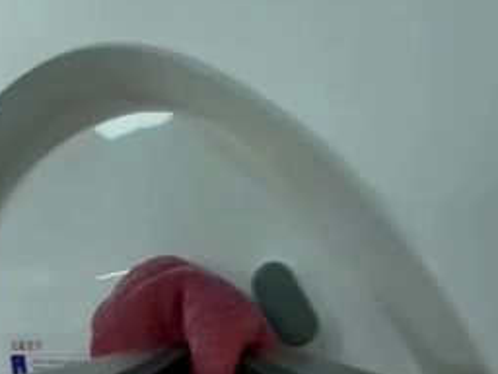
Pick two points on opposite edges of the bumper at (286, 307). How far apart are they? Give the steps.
Actual size ≈ 3.7 cm
Opposite edges: (263, 266), (307, 344)
Size in pixels = √((307 - 263)² + (344 - 266)²) = 90 px
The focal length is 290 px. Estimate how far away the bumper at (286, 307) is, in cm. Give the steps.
Distance from the camera = focal length × actual size / size in pixels = 290 × 3.7 / 90 = 11.9 cm
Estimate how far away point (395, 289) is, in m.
0.113
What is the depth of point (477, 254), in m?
0.105
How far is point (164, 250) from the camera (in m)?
0.153
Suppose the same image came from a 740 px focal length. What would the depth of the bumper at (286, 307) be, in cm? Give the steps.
Distance from the camera = focal length × actual size / size in pixels = 740 × 3.7 / 90 = 30.4 cm
